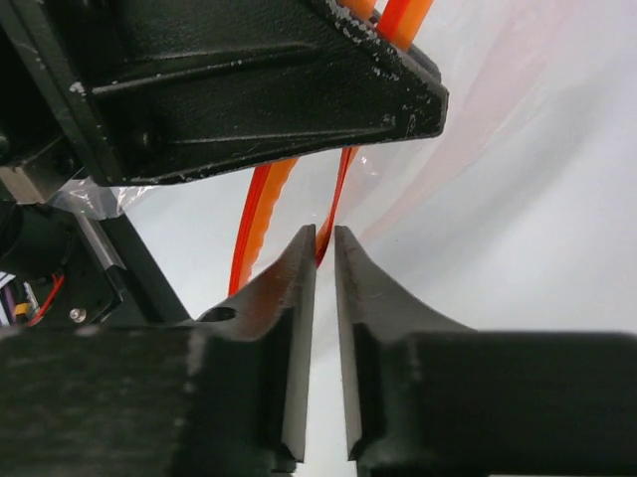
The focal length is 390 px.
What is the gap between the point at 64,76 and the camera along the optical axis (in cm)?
9.1

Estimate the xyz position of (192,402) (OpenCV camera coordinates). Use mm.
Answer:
(-12, 16, 35)

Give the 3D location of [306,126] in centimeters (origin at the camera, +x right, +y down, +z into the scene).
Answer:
(-0.5, -2.7, 10.9)

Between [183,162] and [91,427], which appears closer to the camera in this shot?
[91,427]

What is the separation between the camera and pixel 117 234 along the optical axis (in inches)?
16.01

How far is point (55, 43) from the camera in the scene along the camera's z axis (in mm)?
87

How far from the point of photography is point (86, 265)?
1.252 ft

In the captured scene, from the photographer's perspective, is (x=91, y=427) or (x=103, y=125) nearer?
(x=91, y=427)

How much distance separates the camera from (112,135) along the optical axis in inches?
4.05

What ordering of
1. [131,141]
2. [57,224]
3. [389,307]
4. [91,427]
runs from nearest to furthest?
1. [91,427]
2. [389,307]
3. [131,141]
4. [57,224]

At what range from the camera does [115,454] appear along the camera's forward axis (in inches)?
1.32

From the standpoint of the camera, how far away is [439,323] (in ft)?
0.235

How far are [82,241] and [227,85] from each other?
378mm

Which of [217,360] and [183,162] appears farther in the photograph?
[183,162]

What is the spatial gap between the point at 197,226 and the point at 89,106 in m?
0.285

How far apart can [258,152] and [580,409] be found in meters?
0.092

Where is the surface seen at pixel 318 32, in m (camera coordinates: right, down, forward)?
(-0.002, -0.048, 0.099)

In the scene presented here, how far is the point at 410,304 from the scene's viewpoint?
0.266 feet

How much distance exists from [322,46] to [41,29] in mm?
62

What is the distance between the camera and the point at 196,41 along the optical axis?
0.314 ft

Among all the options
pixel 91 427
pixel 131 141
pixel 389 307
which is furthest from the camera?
pixel 131 141
